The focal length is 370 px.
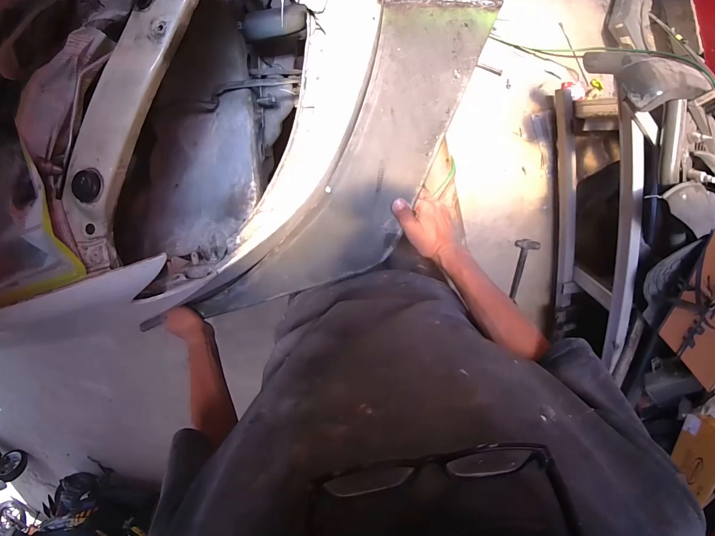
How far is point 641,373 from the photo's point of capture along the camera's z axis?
1022 mm

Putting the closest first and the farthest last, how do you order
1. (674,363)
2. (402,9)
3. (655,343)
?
(402,9) → (674,363) → (655,343)

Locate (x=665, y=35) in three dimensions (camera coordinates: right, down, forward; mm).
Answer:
(1479, -1135, 1059)

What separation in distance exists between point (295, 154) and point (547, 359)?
438 millimetres

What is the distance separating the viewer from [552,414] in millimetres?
257

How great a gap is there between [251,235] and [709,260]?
3.805ft

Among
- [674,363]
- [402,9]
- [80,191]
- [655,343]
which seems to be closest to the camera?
[80,191]

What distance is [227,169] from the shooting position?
1.780 ft

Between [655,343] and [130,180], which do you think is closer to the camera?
[130,180]

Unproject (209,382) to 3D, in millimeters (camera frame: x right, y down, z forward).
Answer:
(-234, 179, 529)

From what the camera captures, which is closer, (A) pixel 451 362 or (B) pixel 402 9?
(A) pixel 451 362

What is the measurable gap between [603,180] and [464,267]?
1428 millimetres

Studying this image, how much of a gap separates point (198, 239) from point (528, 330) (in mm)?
514

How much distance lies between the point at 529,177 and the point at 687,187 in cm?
76.0

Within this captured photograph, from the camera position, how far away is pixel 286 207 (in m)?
0.523

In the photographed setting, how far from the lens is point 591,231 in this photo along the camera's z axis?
1457 millimetres

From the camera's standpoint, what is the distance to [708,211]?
0.696 m

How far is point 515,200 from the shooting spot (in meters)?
1.481

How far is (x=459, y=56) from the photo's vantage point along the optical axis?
1.645 ft

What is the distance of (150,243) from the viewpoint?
502mm

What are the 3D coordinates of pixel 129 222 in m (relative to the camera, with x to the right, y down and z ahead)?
(-0.344, -0.064, 0.477)

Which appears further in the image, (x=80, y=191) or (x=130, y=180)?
(x=130, y=180)

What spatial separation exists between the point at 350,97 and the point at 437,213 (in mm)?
240
